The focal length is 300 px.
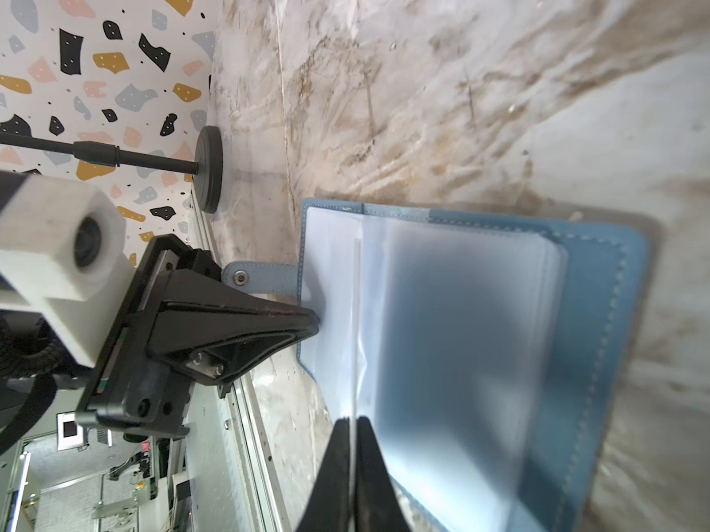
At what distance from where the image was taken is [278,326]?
0.156 m

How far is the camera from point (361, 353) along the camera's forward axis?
5.33 inches

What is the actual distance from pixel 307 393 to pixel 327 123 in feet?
0.526

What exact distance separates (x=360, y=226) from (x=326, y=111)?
0.081 m

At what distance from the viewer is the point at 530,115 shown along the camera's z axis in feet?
0.281

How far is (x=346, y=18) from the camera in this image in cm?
15.9

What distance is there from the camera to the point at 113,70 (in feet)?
1.456

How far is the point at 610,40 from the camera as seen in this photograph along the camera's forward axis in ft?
0.234

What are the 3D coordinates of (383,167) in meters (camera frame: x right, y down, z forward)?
(0.013, -0.042, 0.137)

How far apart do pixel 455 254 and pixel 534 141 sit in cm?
3.7

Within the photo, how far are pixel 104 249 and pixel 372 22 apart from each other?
150 mm

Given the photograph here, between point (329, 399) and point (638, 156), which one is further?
point (329, 399)

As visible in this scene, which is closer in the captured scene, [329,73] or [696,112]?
[696,112]

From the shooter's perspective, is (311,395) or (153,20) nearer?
(311,395)

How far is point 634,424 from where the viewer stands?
69mm

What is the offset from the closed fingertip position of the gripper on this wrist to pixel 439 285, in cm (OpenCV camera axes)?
(3.1, -4.3, 0.7)

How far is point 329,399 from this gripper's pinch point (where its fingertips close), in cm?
7.1

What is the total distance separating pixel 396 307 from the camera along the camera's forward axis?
11.8 centimetres

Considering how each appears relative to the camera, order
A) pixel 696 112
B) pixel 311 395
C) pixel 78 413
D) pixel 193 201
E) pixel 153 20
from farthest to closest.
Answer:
1. pixel 193 201
2. pixel 153 20
3. pixel 311 395
4. pixel 78 413
5. pixel 696 112

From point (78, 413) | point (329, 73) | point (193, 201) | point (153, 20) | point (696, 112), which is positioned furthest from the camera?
point (193, 201)

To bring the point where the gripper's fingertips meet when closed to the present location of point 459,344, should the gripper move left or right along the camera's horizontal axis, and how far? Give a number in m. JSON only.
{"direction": "right", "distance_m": 0.036}

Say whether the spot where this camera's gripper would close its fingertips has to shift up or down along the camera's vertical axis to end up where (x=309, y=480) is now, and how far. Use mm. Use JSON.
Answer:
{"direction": "down", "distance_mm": 82}

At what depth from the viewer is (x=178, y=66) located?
1.551 feet

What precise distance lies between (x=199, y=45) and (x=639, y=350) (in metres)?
0.614

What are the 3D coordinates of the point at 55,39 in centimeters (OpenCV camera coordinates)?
(-40.9, -29.0, 39.9)

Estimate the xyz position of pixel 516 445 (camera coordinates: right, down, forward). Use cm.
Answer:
(4.5, 4.7, 8.4)

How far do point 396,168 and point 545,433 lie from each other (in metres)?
0.101
